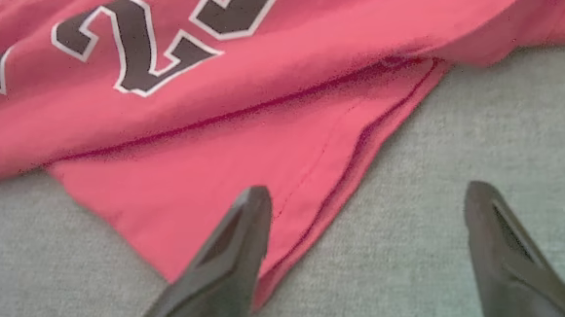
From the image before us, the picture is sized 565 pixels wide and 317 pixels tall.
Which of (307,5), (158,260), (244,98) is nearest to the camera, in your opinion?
(158,260)

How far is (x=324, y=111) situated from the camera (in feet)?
0.595

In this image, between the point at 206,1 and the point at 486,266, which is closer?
the point at 486,266

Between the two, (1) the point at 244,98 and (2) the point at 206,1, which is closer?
(1) the point at 244,98

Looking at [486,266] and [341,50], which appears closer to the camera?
[486,266]

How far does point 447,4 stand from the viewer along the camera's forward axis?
180 millimetres

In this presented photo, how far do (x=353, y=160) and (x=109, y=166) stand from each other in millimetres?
102

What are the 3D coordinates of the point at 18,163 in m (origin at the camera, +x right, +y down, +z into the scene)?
(-0.112, 0.002, 0.225)

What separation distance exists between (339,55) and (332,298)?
0.089 metres

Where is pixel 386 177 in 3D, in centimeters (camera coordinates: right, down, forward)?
(3.5, 0.6, 15.7)

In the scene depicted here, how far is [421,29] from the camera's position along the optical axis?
171 mm

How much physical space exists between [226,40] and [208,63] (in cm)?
2.5

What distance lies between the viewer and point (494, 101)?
0.527 ft

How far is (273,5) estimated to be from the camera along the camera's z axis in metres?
0.230

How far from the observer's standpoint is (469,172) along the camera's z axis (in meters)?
0.147

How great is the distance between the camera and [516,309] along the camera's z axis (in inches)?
3.06

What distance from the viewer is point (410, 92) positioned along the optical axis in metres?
0.174

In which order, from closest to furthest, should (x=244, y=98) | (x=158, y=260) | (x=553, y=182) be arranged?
1. (x=553, y=182)
2. (x=158, y=260)
3. (x=244, y=98)

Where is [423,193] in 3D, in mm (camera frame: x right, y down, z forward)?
(45, 11, 148)

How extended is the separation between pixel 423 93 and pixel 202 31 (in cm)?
11.5

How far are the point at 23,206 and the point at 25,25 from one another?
0.484 ft

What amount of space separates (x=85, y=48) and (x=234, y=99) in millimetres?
89

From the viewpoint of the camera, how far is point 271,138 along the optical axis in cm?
18.5
